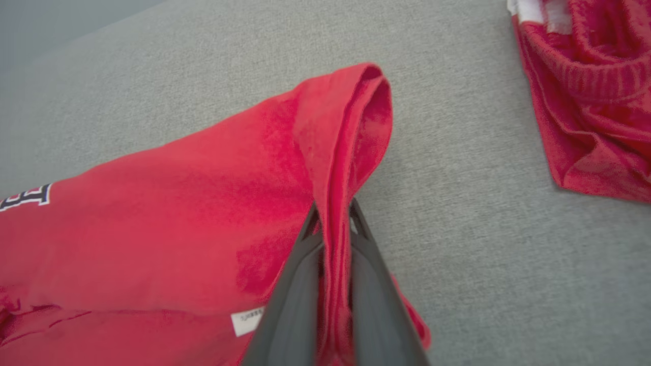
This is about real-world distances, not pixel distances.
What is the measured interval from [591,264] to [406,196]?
0.090 meters

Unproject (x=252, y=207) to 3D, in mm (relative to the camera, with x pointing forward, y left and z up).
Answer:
(134, 38, -13)

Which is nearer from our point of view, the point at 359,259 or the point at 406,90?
the point at 359,259

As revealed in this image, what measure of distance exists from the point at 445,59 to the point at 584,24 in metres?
0.071

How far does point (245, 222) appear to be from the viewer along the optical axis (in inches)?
5.24

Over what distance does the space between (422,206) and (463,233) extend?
24mm

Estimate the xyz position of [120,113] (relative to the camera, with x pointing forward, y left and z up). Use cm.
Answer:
(20.8, 17.3, 5.9)

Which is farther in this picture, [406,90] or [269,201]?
[406,90]

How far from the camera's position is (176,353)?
124 mm

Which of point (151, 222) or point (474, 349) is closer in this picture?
point (474, 349)

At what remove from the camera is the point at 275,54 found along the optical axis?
0.198 meters

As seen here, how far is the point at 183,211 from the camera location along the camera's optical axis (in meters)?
0.141

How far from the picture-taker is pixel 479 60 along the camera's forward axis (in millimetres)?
160

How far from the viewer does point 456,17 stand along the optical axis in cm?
17.9

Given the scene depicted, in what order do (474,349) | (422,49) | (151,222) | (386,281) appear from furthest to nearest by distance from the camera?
(422,49) → (151,222) → (474,349) → (386,281)

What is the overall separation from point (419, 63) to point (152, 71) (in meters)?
0.227

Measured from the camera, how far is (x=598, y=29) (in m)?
0.126

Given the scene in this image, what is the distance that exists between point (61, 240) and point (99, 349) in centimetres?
7.4

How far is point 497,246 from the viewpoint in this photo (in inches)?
4.79

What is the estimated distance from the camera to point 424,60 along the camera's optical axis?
0.168m

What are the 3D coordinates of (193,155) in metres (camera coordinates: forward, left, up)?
(0.140, 0.074, 0.015)

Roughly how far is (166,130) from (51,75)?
0.776 ft

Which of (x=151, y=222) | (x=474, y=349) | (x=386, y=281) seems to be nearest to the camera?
(x=386, y=281)
